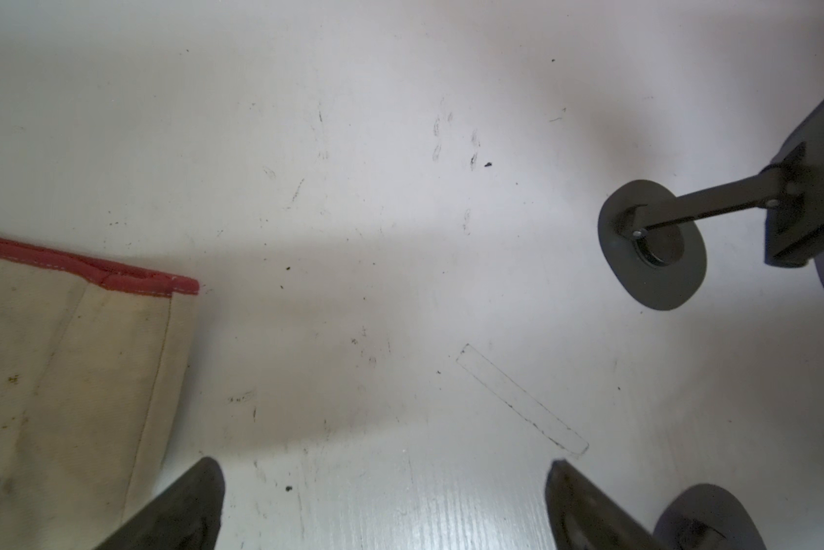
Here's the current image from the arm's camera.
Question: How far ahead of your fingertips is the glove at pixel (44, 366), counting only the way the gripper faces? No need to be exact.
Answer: 0.04 meters

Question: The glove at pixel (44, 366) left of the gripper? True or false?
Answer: True

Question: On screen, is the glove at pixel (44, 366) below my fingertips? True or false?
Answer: False

